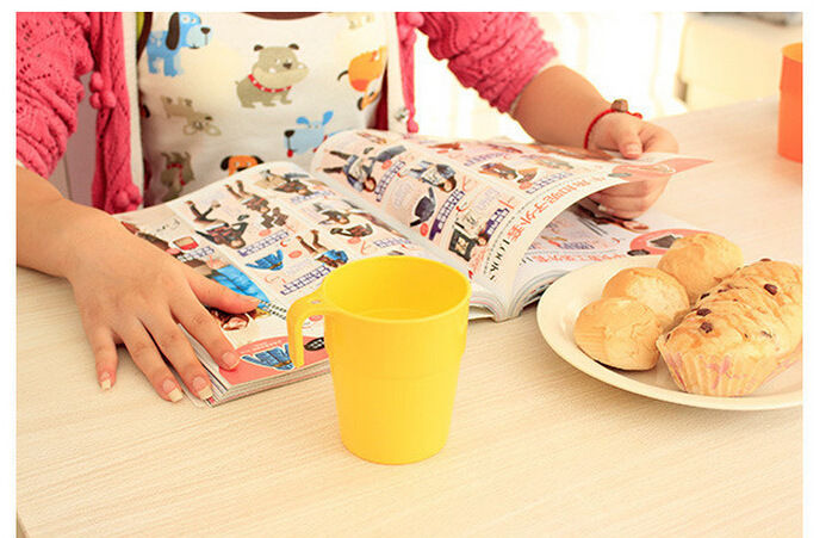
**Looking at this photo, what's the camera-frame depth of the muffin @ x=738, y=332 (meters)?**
0.707 meters

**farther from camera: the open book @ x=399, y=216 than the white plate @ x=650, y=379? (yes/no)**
yes

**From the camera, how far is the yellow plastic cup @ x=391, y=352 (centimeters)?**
65.3 centimeters

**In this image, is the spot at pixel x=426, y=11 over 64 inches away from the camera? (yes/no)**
no

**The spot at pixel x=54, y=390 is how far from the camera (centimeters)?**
74.2 centimeters

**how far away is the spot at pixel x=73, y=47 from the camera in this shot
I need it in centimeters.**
100.9 centimeters

